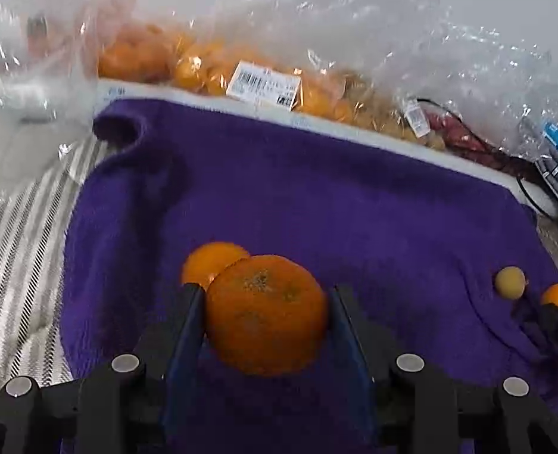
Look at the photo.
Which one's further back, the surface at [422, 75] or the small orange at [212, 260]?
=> surface at [422, 75]
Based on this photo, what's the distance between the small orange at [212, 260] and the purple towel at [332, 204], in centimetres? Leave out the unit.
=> 11.9
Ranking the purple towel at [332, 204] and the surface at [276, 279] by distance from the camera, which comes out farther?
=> purple towel at [332, 204]
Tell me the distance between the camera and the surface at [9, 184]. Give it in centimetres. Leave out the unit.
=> 17.6
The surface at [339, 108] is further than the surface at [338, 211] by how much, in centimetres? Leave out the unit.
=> 6.4
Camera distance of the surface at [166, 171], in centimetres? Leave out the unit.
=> 19.2
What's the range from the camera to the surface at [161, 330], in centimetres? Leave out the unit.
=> 8.8
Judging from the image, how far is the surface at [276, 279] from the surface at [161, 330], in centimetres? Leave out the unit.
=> 3.7
